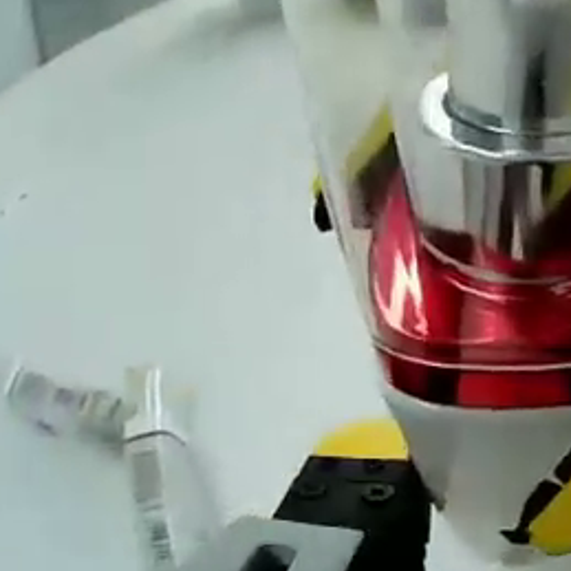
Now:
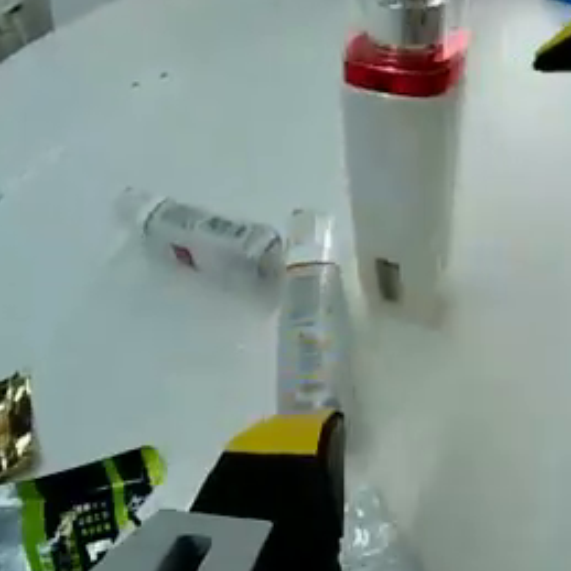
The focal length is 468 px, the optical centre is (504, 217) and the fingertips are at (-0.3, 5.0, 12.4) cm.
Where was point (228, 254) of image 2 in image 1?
[79, 427]
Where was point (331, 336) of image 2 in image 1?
[179, 520]
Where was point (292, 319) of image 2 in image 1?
[140, 502]
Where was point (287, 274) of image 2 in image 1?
[128, 449]
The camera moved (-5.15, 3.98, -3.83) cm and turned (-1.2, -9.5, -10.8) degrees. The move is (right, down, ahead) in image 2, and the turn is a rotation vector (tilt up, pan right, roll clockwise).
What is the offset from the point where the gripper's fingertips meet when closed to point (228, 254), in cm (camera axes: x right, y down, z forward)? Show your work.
Same point in image 1: (79, 427)
Lens distortion: too large to triangulate
Depth by eye ≈ 20.3 cm
Right of the camera ≈ -13.7 cm
Down from the camera ≈ 1.9 cm
From the fingertips = (right, down, depth) - fingertips = (-13.7, 1.9, 20.3) - (-0.3, 5.0, 12.4) = (-13.4, -3.1, 7.9) cm
If I closed now, would that point be between the fingertips? no
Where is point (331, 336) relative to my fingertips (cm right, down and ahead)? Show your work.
Same point in image 1: (179, 520)
Lens distortion: too large to triangulate
Depth by eye ≈ 17.8 cm
Right of the camera ≈ -7.1 cm
Down from the camera ≈ 4.9 cm
From the fingertips = (right, down, depth) - fingertips = (-7.1, 4.9, 17.8) - (-0.3, 5.0, 12.4) = (-6.8, -0.1, 5.4) cm
If I closed now, would that point be between the fingertips? no
